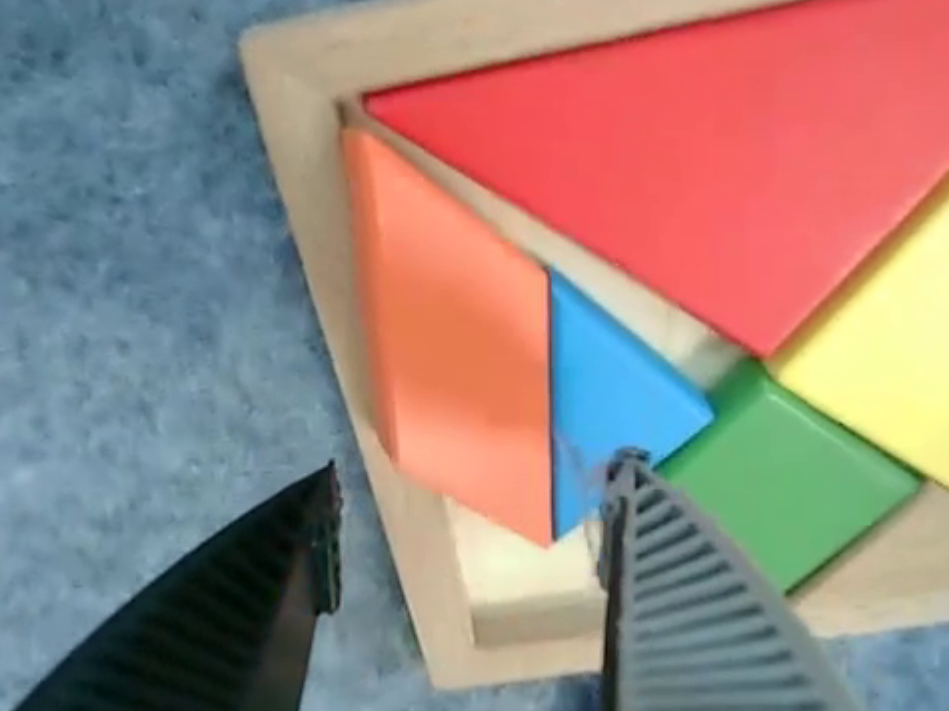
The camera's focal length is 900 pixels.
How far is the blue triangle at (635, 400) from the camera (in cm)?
13.6
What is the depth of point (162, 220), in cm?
13.2
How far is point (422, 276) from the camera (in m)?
0.123
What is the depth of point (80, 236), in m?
0.134
